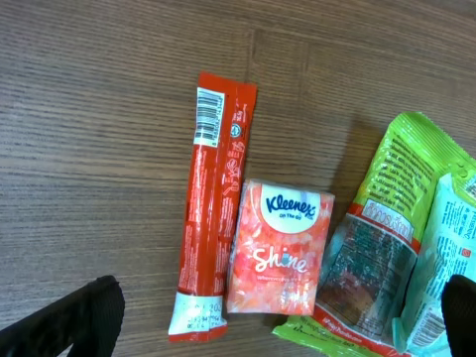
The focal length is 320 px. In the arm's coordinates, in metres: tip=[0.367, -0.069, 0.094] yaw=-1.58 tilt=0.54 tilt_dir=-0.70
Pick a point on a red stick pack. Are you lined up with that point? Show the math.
Red stick pack: pixel (225, 105)
Spot straight below the gripper: (223, 229)
Gap right in the image ≈ 0.002 m
Gap up in the image ≈ 0.071 m
Image right, in the arm's axes = (cos(yaw), sin(yaw)) = (cos(-1.58), sin(-1.58)) = (-0.009, -1.000)
Image up, in the arm's axes = (-sin(yaw), cos(yaw)) = (1.000, -0.009)
Move = gap right × image right + gap up × image up = 0.002 × (-0.009, -1.000) + 0.071 × (1.000, -0.009) = (0.071, -0.003) m
Target = tip + move = (0.367, -0.069) + (0.071, -0.003) = (0.438, -0.072) m
Distance to move = √(0.071² + (-0.003)²) = 0.071 m
Lined up (within 0.02 m)? 0.071 ≥ 0.02, so no
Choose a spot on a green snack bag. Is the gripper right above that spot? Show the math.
Green snack bag: pixel (373, 249)
Spot straight below the gripper: (223, 229)
Gap right in the image ≈ 0.094 m
Gap up in the image ≈ -0.016 m
Image right, in the arm's axes = (cos(yaw), sin(yaw)) = (cos(-1.58), sin(-1.58)) = (-0.009, -1.000)
Image up, in the arm's axes = (-sin(yaw), cos(yaw)) = (1.000, -0.009)
Move = gap right × image right + gap up × image up = 0.094 × (-0.009, -1.000) + (-0.016) × (1.000, -0.009) = (-0.017, -0.094) m
Target = tip + move = (0.367, -0.069) + (-0.017, -0.094) = (0.350, -0.163) m
Distance to move = √((-0.017)² + (-0.094)²) = 0.096 m
Lined up (within 0.02 m)? 0.096 ≥ 0.02, so no
